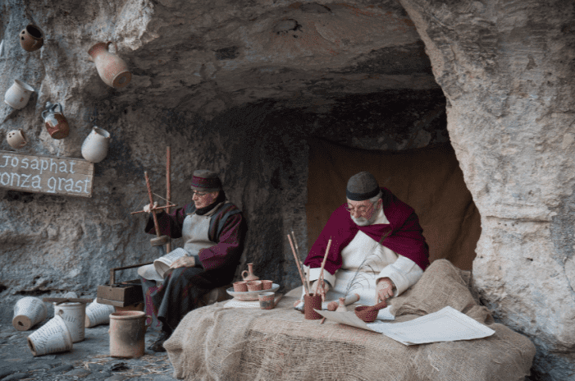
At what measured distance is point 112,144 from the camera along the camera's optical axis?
4754 mm

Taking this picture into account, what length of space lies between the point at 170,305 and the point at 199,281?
284mm

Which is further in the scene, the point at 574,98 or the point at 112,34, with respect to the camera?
the point at 112,34

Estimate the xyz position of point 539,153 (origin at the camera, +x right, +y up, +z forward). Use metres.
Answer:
(1.53, 0.22, 3.05)

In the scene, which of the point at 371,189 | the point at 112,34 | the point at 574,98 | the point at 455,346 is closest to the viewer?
the point at 455,346

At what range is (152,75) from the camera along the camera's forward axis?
14.6 feet

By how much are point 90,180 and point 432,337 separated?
3344mm

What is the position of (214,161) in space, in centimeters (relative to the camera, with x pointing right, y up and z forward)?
(-79, 31, 549)

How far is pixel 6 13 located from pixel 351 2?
162 inches

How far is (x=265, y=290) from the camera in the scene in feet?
11.2

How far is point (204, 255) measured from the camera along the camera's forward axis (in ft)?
13.0

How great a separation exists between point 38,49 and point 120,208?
1.57 m

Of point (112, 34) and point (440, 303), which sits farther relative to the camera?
point (112, 34)

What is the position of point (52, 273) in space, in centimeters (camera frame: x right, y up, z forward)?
(-216, -77, 471)

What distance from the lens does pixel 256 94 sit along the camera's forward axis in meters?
5.16

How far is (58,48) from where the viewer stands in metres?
4.55

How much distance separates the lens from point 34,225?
472 cm

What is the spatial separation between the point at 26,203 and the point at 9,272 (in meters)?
0.64

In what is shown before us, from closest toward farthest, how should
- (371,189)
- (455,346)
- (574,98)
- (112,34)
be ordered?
(455,346) → (574,98) → (371,189) → (112,34)

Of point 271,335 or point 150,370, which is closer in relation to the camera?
point 271,335

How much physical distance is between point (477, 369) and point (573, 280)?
3.43 feet

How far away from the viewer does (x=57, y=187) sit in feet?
15.0

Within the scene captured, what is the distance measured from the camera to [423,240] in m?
3.63
